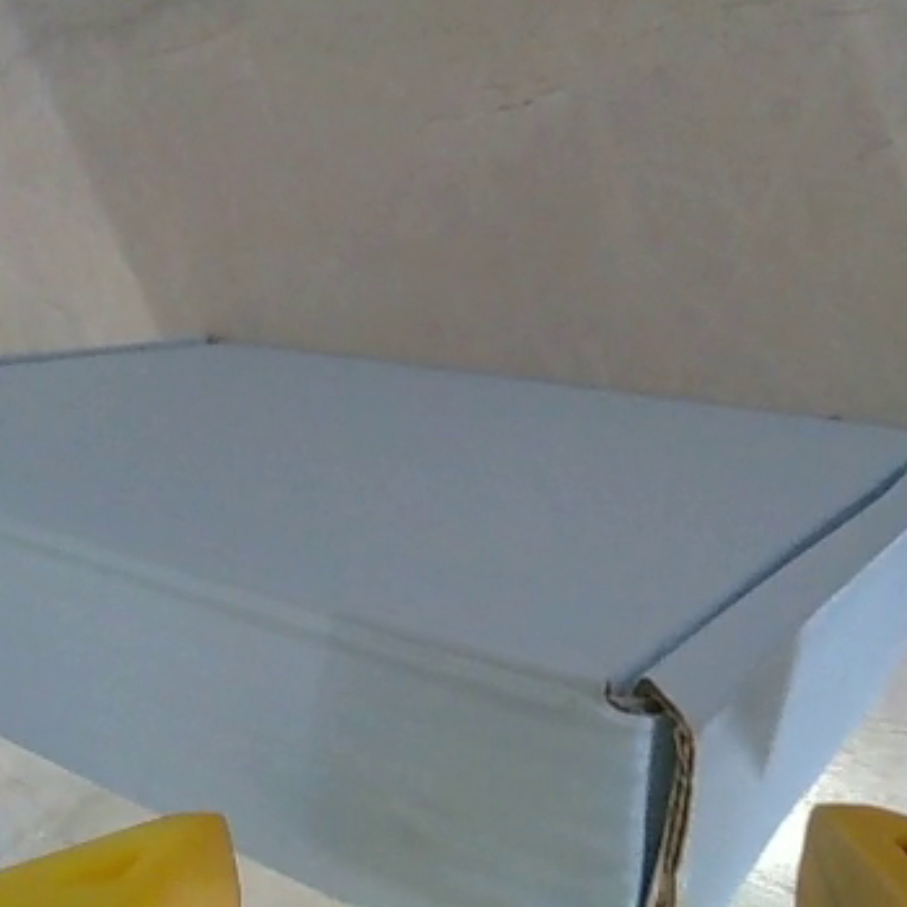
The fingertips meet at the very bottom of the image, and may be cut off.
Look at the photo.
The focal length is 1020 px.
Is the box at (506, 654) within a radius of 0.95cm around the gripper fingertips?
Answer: no
